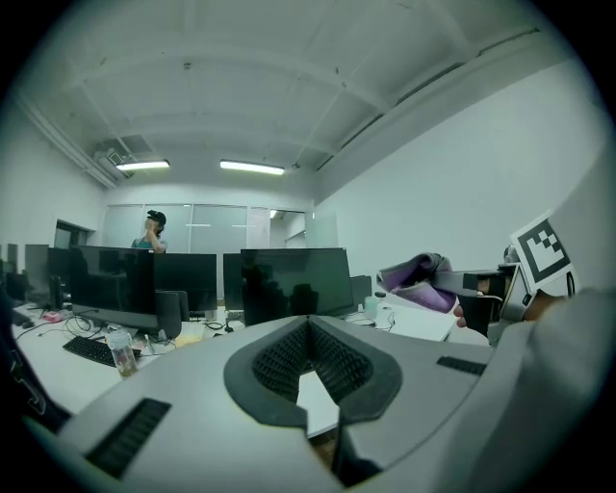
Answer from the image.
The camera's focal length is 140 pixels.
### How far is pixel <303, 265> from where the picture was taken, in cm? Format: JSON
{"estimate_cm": 79.6}

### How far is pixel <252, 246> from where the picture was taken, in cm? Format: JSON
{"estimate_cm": 323.9}

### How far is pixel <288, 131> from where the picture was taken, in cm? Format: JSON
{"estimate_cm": 264.8}

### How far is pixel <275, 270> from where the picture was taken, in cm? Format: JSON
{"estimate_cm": 72.2}

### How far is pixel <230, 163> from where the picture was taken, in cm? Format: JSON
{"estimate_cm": 233.2}

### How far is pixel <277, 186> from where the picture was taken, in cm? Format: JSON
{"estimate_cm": 358.0}

